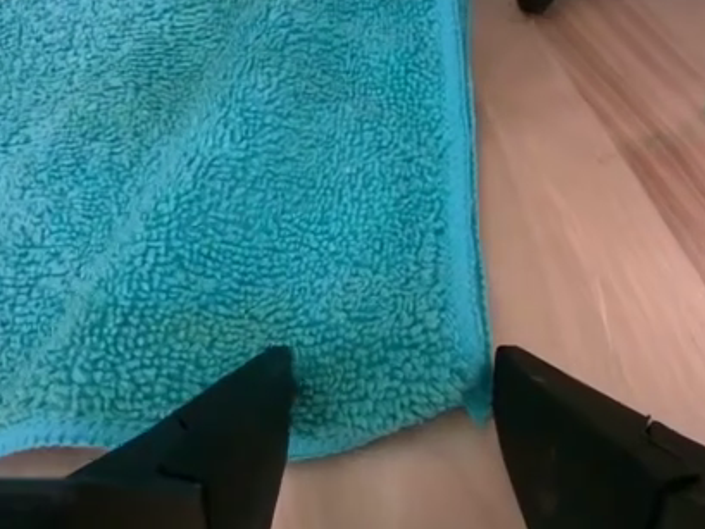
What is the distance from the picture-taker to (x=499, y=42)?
0.149m

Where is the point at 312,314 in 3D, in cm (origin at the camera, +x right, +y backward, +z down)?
(-0.9, -12.2, 1.1)

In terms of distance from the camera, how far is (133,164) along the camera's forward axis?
0.489 feet

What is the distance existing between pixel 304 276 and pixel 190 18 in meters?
0.096

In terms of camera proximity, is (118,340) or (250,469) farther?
(118,340)

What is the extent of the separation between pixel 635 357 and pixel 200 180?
10.6 centimetres

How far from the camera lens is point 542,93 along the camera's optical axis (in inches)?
5.49

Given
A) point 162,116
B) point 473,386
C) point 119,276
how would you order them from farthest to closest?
point 162,116
point 119,276
point 473,386

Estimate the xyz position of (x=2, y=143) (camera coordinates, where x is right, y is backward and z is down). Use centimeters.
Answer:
(-10.2, -16.0, -3.5)

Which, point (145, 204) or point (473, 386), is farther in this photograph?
point (145, 204)

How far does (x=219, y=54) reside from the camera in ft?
0.526

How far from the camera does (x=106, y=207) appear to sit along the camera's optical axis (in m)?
0.145

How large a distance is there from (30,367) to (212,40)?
102mm

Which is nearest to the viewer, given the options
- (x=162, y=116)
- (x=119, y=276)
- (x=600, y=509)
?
(x=600, y=509)

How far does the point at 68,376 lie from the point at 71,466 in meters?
0.020

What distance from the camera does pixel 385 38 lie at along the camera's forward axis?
0.498ft

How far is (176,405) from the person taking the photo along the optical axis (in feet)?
0.387

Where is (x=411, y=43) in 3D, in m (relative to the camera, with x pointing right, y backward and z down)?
(0.015, -0.149, -0.058)

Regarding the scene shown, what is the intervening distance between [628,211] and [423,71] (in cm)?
6.1

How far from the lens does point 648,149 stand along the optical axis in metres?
0.128

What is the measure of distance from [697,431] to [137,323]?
0.116 m

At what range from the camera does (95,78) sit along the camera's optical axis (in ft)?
0.541
